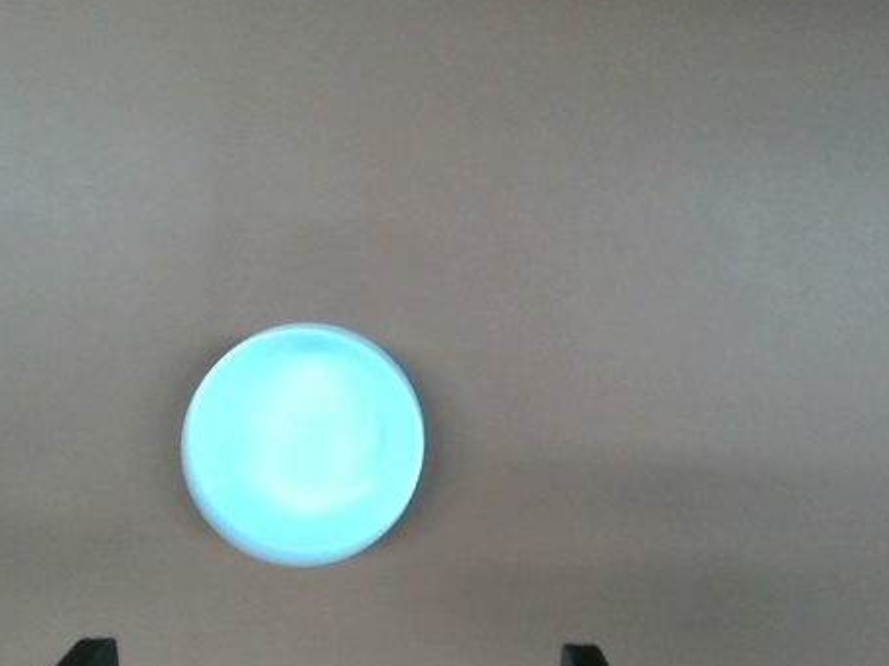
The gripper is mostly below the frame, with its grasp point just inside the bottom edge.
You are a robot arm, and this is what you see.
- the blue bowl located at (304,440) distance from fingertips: 25.5 centimeters
